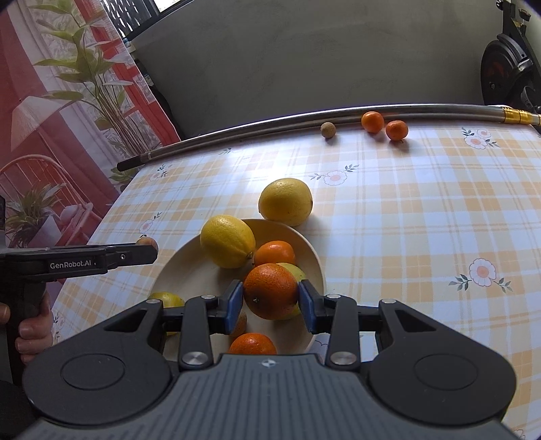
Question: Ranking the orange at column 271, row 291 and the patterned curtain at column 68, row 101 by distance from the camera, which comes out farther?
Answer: the patterned curtain

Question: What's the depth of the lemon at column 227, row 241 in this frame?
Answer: ~24.3 centimetres

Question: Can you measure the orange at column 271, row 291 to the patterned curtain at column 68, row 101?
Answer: ~96.9 centimetres

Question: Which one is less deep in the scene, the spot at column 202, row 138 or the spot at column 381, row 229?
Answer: the spot at column 381, row 229

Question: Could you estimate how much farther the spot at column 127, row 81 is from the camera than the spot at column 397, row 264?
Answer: ~57.1 centimetres

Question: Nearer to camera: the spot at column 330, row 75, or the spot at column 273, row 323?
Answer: the spot at column 273, row 323

